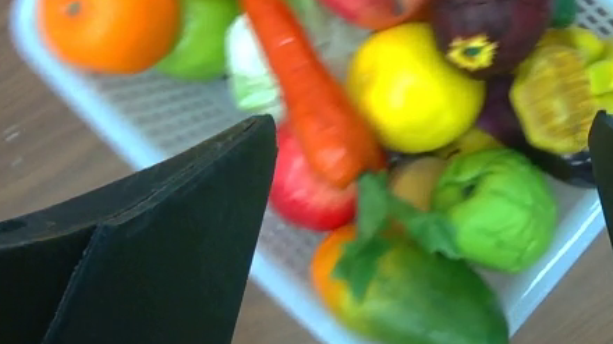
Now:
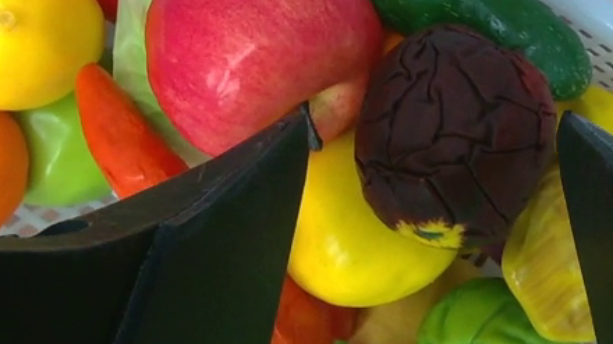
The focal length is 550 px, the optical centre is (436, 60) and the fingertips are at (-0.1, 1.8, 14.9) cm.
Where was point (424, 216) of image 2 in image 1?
[473, 32]
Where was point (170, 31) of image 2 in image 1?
out of view
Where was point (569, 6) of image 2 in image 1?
out of view
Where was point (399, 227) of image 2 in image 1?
[453, 46]
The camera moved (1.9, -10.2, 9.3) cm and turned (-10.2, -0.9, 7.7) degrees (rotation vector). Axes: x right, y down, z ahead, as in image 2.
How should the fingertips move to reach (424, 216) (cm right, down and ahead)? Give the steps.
Same point in image 1: (473, 32)
Lens distortion: small
With the camera's turn undone = (473, 32) rotated by (10.2, 0.9, -7.7) degrees = (472, -73)
Shift in y = -73 − 216 = -289 px
Pixels from centre = -73 − 60 = -133 px
Depth = (focal length × move down − pixels from centre × move ahead) / shift = (550 × (-10.2) − (-133) × 9.3) / (-289) = (-5610 − (-1236.9)) / (-289) = -4373.1 / (-289) = 15.1 cm
Right of the camera = (x − centre x) × depth / focal length = (424 − 436) × 15.1 / 550 = -0.3 cm
Down from the camera = (y − centre y) × depth / focal length = (216 − 60) × 15.1 / 550 = 4.3 cm
From the fingertips = (right, down, depth) − fingertips = (-0.3, 4.3, 15.1) − (-0.1, 1.8, 14.9) = (-0.2, 2.5, 0.2) cm
Would the fingertips close on that exact spot? maybe
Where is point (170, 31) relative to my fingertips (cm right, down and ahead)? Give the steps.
Same point in image 1: out of view, so can't triangulate
Depth by eye ≈ 16.1 cm
Right of the camera = (x − centre x) × depth / focal length = (170 − 436) × 16.1 / 550 = -7.8 cm
Down from the camera = (y − centre y) × depth / focal length = (31 − 60) × 16.1 / 550 = -0.8 cm
From the fingertips = (right, down, depth) − fingertips = (-7.8, -0.8, 16.1) − (-0.1, 1.8, 14.9) = (-7.7, -2.6, 1.2) cm
Would the fingertips close on that exact spot? no
